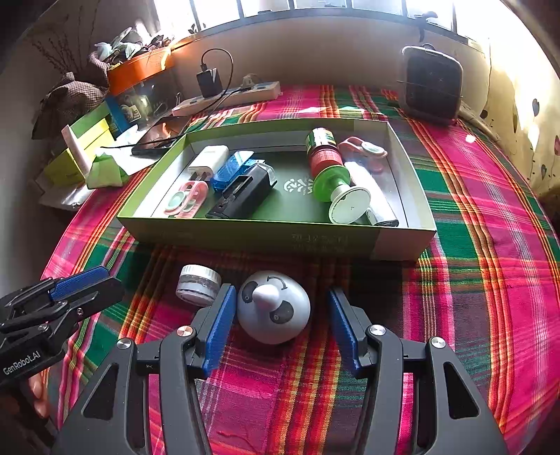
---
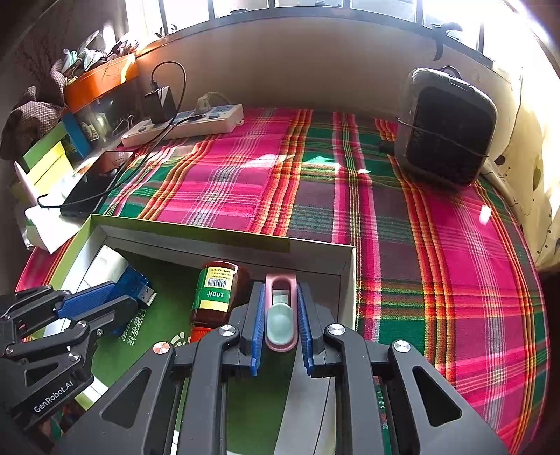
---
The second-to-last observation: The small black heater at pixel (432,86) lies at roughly 21.3 cm from the camera.
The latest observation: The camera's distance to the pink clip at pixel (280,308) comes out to 11.0 cm.
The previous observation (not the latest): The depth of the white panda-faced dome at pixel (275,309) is 10.3 cm.
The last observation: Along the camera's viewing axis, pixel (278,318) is 10.7 cm out.
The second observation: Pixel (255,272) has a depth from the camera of 14.6 cm.
